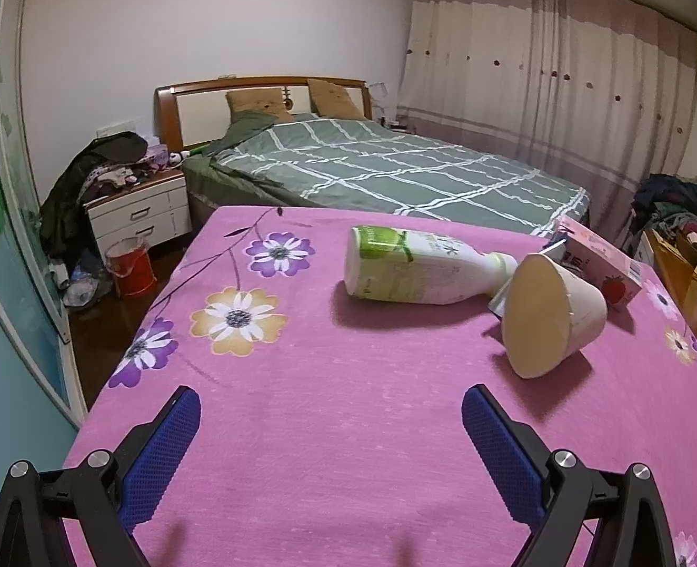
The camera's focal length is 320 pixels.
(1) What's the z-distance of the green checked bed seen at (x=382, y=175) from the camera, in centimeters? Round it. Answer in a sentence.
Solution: The green checked bed seen at (x=382, y=175) has a depth from the camera of 126 cm.
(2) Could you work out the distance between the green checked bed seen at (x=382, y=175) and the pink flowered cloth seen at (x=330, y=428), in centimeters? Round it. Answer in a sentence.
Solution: The green checked bed seen at (x=382, y=175) and the pink flowered cloth seen at (x=330, y=428) are 122 cm apart.
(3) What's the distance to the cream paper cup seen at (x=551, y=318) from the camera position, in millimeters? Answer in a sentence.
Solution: In this image, the depth of the cream paper cup seen at (x=551, y=318) is roughly 178 mm.
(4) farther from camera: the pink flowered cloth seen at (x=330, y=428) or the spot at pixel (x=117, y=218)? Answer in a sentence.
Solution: In this photo, of the pink flowered cloth seen at (x=330, y=428) and the spot at pixel (x=117, y=218), the more distant one is the spot at pixel (x=117, y=218).
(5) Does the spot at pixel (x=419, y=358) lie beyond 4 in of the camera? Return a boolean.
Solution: true
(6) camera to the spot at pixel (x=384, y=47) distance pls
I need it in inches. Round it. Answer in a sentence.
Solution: The camera sees the spot at pixel (x=384, y=47) at a depth of 102 in.
